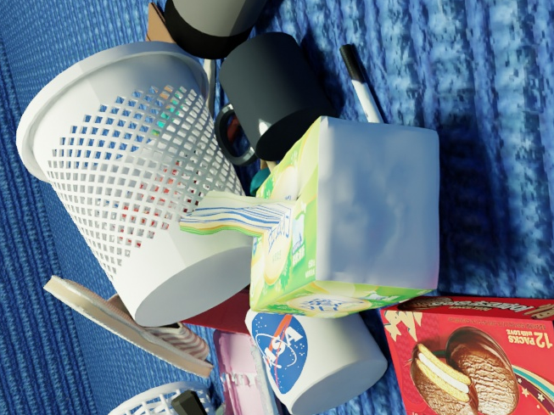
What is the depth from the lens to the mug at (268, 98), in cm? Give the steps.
Edges: (234, 48), (289, 149)
Physical span across the line of sight ≈ 9.5 cm
Apparent span = √((289 - 234)² + (149 - 48)²) = 115 px
Focal length ≈ 780 px
Distance = focal length × physical span / apparent span = 780 × 9.5 / 115 = 64.4 cm
